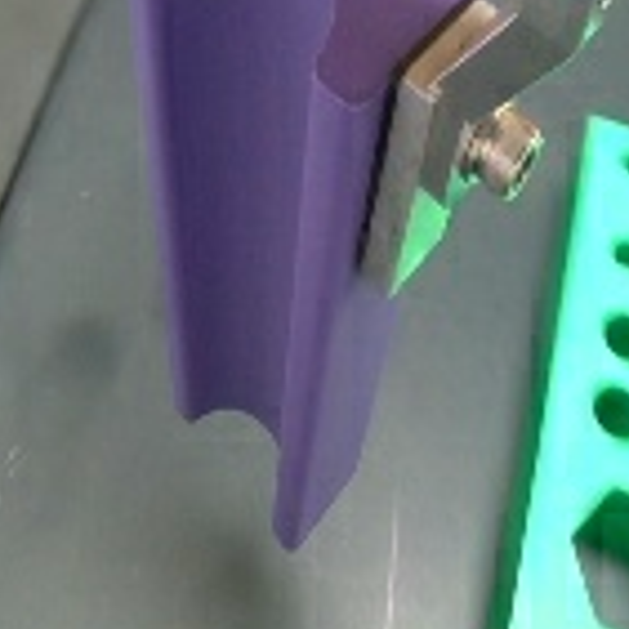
How far away does the spot at (515, 211) sit from the point where this was shot? [mm] No need to be exact. Don't use digits.
Four hundred thirty-one millimetres.
Tell which is farther away: the spot at (443, 537) or the spot at (73, 55).
The spot at (73, 55).
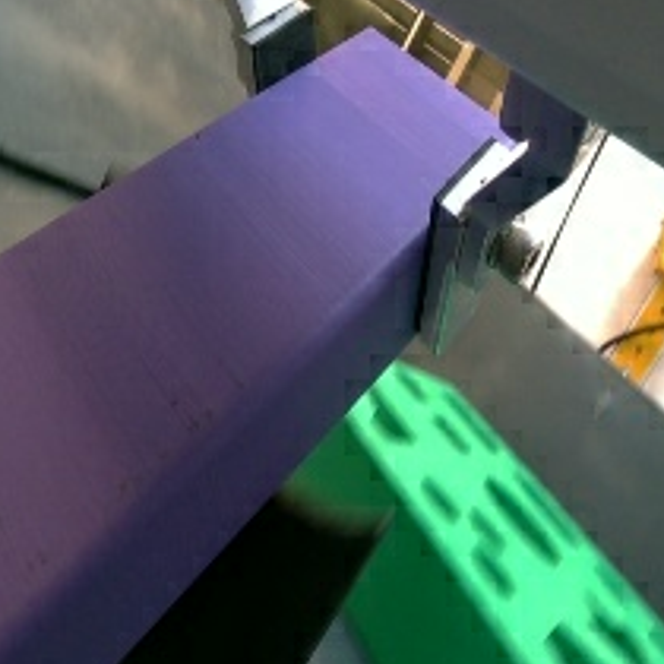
How far away does the spot at (109, 248) sit from the point where this was shot? [mm] No need to be exact. Don't use digits.
Ninety-six millimetres.
Tell which is farther away: the spot at (90, 434) or the spot at (222, 83).
The spot at (222, 83).
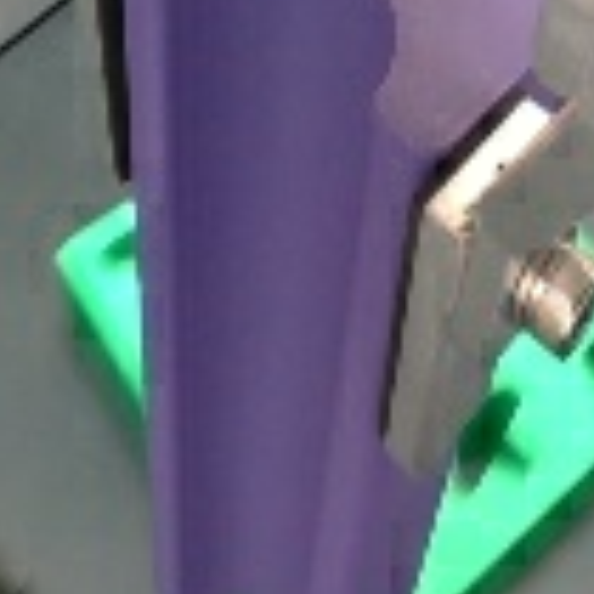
How far away does the spot at (427, 99) sit from the point where this was shot? [mm] No need to be exact. Don't use digits.
One hundred sixteen millimetres.
Tell which is farther away: the spot at (330, 132) or the spot at (472, 483).
The spot at (472, 483).
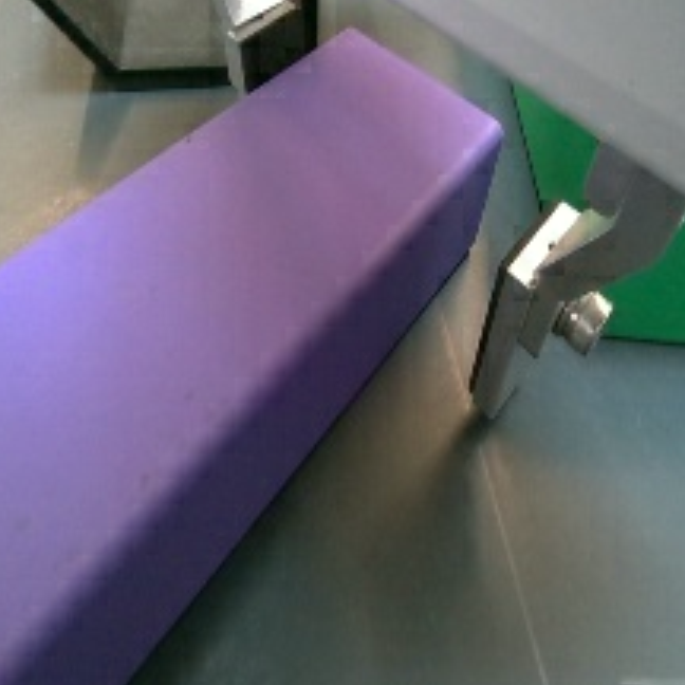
How far away does the spot at (499, 480) sit from the point where this was shot? [mm] No need to be exact. Don't use digits.
One hundred twenty-four millimetres.
Tell which is farther away: the spot at (372, 306) or the spot at (33, 99).
The spot at (33, 99).
